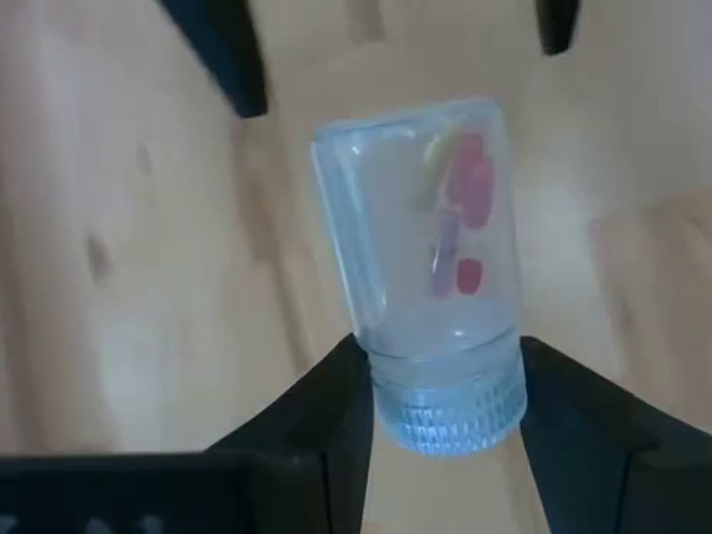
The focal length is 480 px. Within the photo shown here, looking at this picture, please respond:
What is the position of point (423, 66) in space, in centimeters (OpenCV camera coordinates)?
(2.3, -6.8, 16.2)

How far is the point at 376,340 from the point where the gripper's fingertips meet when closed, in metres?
0.03

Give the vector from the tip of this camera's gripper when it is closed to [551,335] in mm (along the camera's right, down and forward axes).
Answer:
(41, 2, 38)

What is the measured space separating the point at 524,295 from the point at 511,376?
0.07 metres

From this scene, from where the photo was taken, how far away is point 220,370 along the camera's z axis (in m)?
0.17

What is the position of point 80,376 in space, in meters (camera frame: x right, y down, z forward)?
(-0.103, 0.041, 0.189)

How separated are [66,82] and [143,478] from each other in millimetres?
210

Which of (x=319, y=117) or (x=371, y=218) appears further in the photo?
(x=319, y=117)

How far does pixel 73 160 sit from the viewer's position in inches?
7.73

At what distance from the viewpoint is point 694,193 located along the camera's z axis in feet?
0.45

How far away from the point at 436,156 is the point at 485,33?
0.11m

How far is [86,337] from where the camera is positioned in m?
0.19

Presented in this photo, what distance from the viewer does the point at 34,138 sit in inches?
7.94

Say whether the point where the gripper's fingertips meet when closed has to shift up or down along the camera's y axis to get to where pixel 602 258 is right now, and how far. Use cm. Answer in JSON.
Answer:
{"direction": "up", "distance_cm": 2.3}

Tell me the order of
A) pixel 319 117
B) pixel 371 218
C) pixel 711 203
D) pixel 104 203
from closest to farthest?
pixel 371 218 → pixel 711 203 → pixel 319 117 → pixel 104 203

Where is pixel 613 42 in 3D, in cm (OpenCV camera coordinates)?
(8.2, -7.2, 14.6)

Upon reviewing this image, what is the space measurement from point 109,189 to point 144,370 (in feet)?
0.23

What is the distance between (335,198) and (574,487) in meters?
0.06

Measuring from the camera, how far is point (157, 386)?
0.593ft

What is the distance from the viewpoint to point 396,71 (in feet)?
0.54

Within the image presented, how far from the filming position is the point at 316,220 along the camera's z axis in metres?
0.17

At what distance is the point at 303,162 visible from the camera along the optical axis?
6.75 inches

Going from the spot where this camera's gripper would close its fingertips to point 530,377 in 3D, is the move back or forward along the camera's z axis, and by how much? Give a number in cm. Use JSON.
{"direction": "back", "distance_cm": 2.1}

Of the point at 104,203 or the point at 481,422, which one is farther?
the point at 104,203

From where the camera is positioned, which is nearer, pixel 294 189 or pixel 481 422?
pixel 481 422

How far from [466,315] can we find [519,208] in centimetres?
7.9

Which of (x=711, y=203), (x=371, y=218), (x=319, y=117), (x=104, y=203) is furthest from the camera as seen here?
(x=104, y=203)
